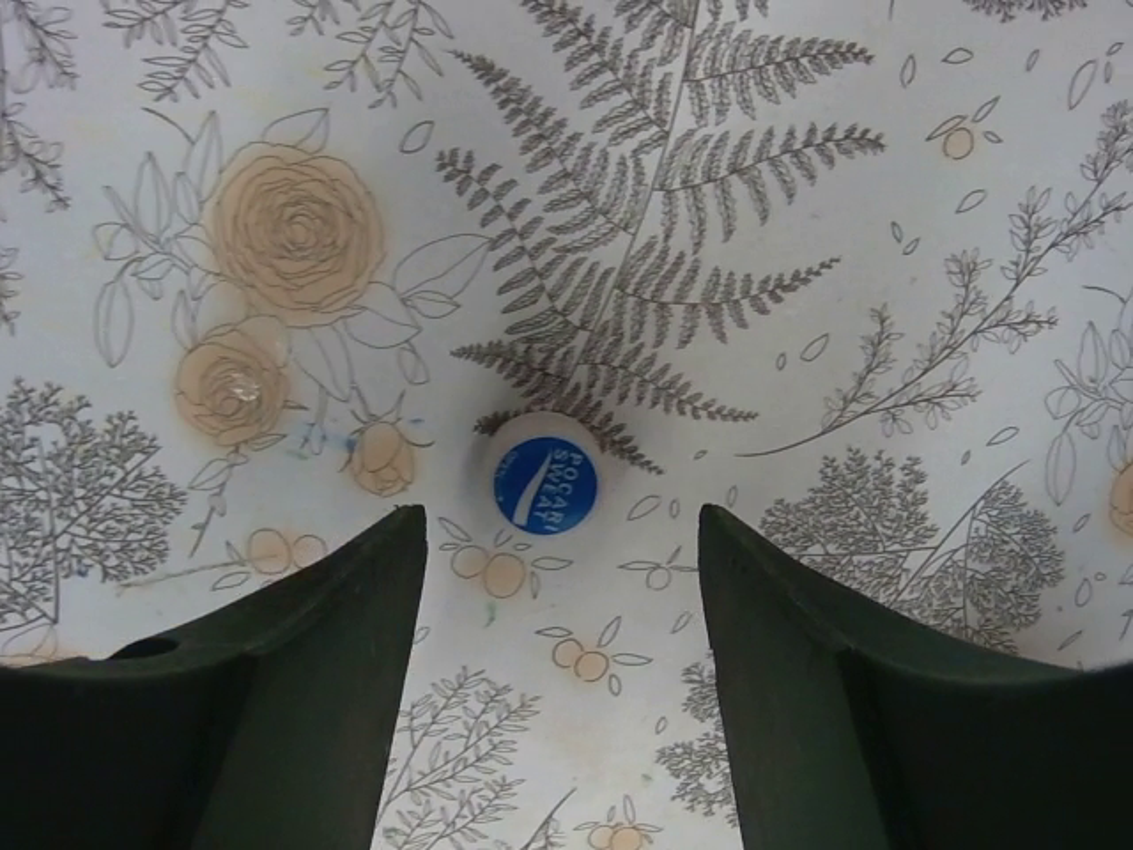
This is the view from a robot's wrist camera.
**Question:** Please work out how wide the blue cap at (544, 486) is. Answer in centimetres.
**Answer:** 2.5

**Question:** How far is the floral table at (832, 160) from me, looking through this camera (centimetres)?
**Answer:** 16.5

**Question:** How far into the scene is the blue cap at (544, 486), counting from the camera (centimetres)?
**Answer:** 16.3

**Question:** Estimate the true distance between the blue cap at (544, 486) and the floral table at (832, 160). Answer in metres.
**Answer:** 0.104

